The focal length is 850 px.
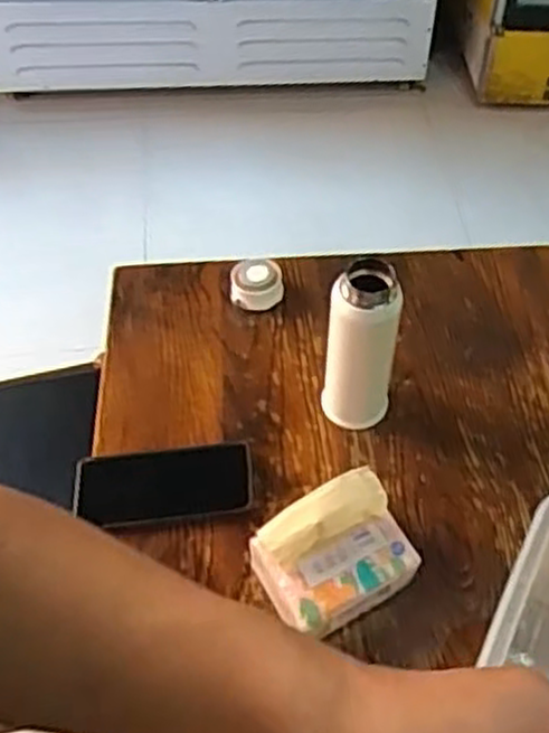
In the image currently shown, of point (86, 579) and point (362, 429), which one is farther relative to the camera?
point (362, 429)

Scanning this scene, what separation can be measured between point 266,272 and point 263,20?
4.340ft

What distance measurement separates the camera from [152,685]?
0.41m

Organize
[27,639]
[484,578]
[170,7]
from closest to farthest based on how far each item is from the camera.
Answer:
[27,639] → [484,578] → [170,7]

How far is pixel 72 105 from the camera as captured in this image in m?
2.23

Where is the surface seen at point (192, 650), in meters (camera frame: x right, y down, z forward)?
(-0.034, 0.122, 0.398)

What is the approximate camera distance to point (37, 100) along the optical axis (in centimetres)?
221.2

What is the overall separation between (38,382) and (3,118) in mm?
1216

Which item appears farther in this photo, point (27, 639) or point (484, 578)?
point (484, 578)

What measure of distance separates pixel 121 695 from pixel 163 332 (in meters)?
0.59

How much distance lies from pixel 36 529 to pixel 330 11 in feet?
6.29

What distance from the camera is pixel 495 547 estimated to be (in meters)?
0.81

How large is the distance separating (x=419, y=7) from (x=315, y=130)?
1.417ft

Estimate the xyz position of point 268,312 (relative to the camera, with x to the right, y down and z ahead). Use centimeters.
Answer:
(-0.5, -6.4, 99.2)

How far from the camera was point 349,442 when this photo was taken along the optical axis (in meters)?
0.89

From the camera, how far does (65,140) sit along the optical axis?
223.5cm

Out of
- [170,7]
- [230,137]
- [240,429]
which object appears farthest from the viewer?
[230,137]

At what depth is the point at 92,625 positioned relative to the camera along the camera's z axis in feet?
1.35

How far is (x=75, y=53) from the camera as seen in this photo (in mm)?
2104

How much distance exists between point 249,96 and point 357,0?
386 millimetres

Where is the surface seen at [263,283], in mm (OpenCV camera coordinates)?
(-12, -96, 982)

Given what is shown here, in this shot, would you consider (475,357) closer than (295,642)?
No

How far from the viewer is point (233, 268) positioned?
999 mm
